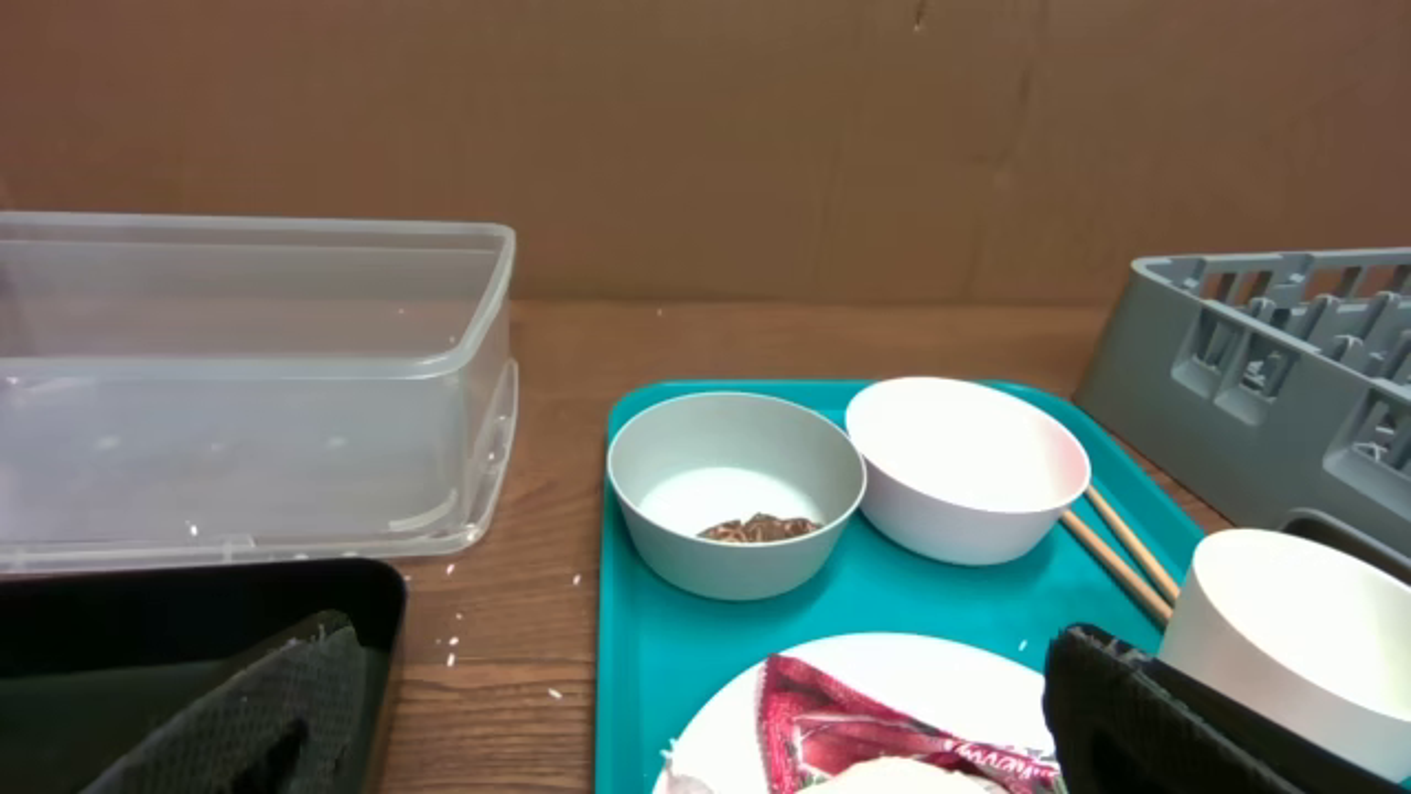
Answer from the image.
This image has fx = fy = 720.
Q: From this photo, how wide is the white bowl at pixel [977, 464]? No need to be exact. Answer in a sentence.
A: My estimate is 11 centimetres.
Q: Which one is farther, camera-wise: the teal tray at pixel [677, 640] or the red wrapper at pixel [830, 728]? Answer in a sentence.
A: The teal tray sits farther back.
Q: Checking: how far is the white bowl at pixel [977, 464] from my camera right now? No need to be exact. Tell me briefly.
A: Somewhere near 40 centimetres.
